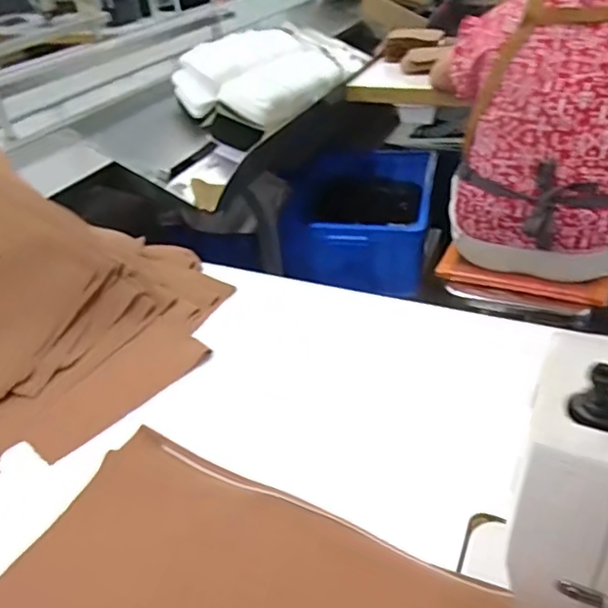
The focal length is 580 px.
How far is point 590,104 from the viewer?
0.945m

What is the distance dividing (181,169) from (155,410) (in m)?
0.700

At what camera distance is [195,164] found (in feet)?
3.783

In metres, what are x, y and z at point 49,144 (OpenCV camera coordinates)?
(-0.474, -0.296, 1.079)

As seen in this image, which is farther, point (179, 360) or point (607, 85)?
point (607, 85)

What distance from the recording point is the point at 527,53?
994 mm

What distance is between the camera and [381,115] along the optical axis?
6.565 feet

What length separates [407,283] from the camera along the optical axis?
135.6cm

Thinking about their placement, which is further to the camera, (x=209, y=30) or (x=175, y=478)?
(x=209, y=30)

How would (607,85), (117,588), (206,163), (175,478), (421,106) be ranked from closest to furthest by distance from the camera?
(117,588)
(175,478)
(607,85)
(206,163)
(421,106)

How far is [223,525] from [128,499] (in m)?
0.085

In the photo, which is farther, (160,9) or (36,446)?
(160,9)

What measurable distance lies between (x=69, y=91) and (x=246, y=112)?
36.2 cm

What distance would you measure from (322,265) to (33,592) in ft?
3.319

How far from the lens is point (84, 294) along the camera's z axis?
0.610 meters

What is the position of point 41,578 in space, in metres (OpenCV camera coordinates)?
(-0.182, 0.191, 0.404)

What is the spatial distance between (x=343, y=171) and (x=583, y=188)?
2.286ft

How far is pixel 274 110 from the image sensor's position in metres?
1.185

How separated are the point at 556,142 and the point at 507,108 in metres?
0.105

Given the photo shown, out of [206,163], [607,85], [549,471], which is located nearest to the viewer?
[549,471]

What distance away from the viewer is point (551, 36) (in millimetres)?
979

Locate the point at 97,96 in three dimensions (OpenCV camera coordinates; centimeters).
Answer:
(-43.1, -43.4, 121.2)

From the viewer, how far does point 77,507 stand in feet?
1.489
